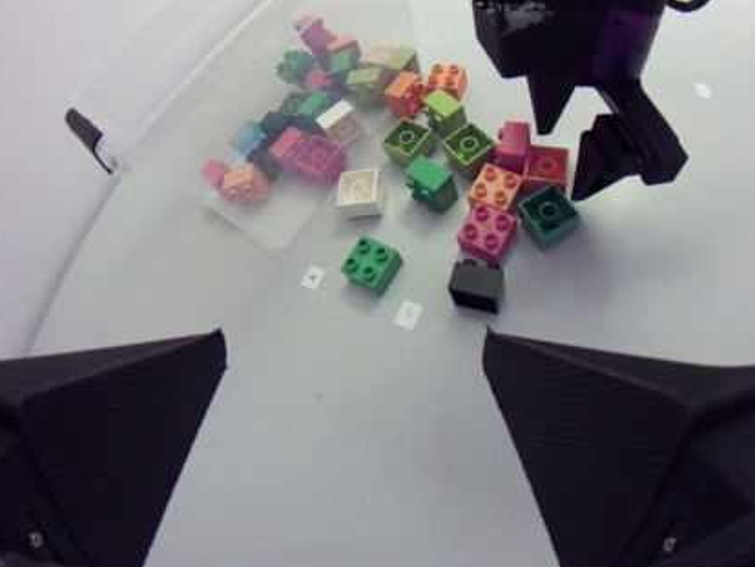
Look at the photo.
Q1. If I want to set a napkin beside the magenta brick @ (486,236) on the side away from the green brick @ (372,265), which side of the magenta brick @ (486,236) is that in the image, left or right?
A1. right

Q2. If someone at the camera is told to take the rightmost of the two, which do they pick, the green brick @ (372,265) or the magenta brick @ (486,236)?
A2. the magenta brick

